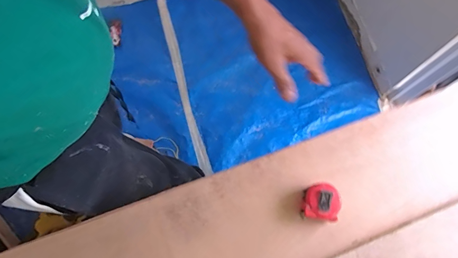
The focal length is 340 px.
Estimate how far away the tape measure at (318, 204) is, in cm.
59.2
